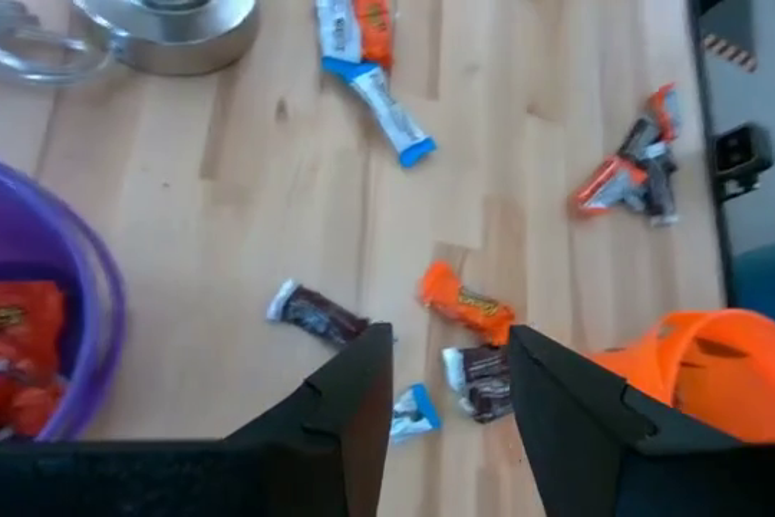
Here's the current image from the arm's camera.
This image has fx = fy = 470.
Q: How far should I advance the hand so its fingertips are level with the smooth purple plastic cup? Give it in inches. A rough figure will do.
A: around 5 inches
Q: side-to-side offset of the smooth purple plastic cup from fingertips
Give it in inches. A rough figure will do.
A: left 9 inches
